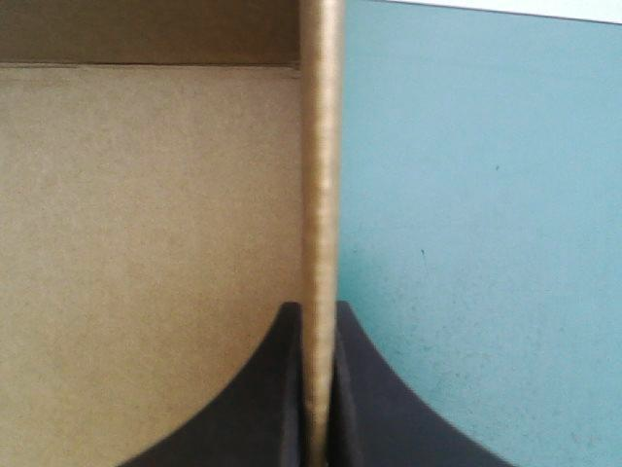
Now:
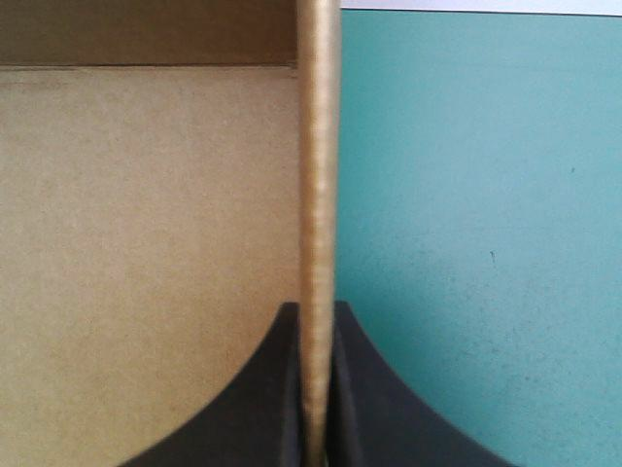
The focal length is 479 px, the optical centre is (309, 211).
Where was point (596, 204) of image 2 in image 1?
[518, 202]
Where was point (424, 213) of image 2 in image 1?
[356, 211]
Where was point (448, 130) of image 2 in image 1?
[379, 126]
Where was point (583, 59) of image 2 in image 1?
[507, 59]
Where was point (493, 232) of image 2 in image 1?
[424, 229]
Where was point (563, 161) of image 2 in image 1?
[488, 159]
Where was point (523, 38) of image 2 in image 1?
[450, 35]
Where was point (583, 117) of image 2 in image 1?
[507, 116]
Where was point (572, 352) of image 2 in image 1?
[499, 347]
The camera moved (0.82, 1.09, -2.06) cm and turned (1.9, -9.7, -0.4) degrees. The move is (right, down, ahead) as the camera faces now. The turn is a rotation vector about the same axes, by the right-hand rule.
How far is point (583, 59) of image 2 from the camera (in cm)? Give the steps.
Match in image 1: (507, 59)
Lens distortion: small
Corrected for the turn = (507, 59) rotated by (-1.9, 9.7, 0.4) degrees = (609, 65)
Parallax in x = 609 − 583 = 26 px
Pixels from centre = 609 − 309 = 300 px
Depth = (focal length × move right − pixels from centre × move ahead) ÷ parallax = (479 × 0.82 − 300 × (-2.06)) ÷ 26 = (392.78 − (-618)) ÷ 26 = 1010.78 ÷ 26 = 38.9 cm
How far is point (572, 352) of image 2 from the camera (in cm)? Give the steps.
Match in image 1: (499, 347)
Lens distortion: small
Corrected for the turn = (499, 347) rotated by (-1.9, 9.7, 0.4) degrees = (602, 379)
Parallax in x = 602 − 572 = 30 px
Pixels from centre = 602 − 309 = 293 px
Depth = (focal length × move right − pixels from centre × move ahead) ÷ parallax = (479 × 0.82 − 293 × (-2.06)) ÷ 30 = (392.78 − (-603.58)) ÷ 30 = 996.36 ÷ 30 = 33.2 cm
